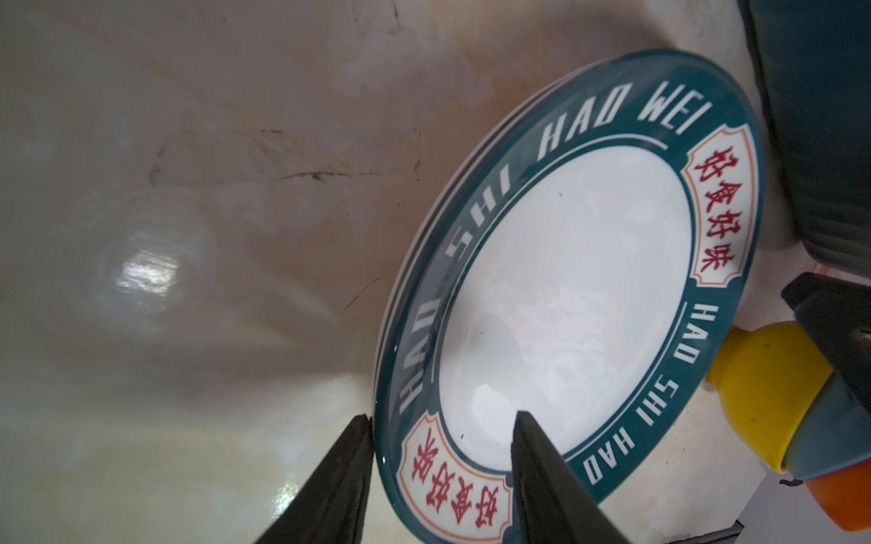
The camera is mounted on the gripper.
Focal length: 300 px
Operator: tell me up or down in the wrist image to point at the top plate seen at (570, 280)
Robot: up
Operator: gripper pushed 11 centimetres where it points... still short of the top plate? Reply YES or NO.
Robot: NO
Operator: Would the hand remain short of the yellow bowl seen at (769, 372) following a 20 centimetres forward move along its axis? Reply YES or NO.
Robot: NO
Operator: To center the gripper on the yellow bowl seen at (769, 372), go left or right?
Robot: right
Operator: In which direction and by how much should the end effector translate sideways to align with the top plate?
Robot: right 5.6 centimetres
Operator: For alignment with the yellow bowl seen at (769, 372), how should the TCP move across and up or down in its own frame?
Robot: right 23.6 centimetres, then down 7.5 centimetres
